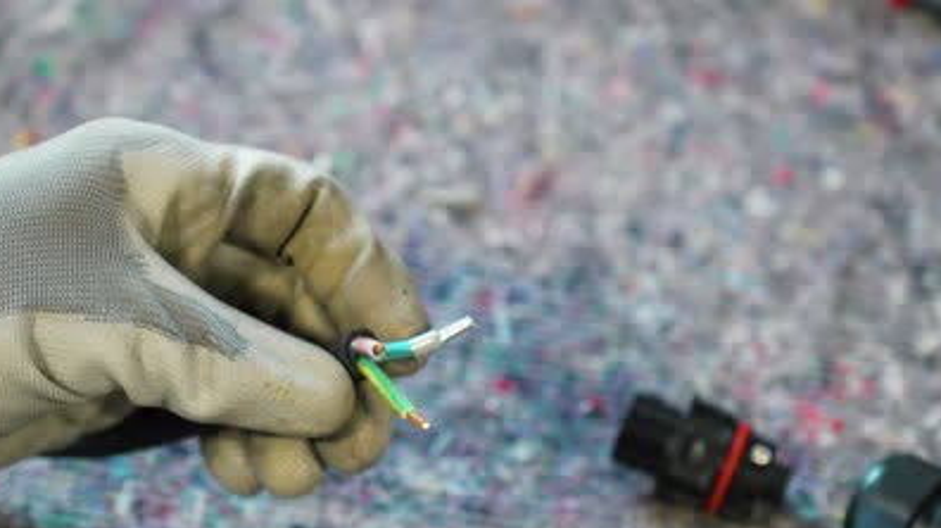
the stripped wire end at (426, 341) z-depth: 41.8 cm
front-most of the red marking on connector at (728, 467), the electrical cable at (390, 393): the electrical cable
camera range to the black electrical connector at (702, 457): 47.6 cm
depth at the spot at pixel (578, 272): 53.6 cm
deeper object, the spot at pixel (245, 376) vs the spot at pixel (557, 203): the spot at pixel (557, 203)
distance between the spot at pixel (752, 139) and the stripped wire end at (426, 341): 19.0 cm
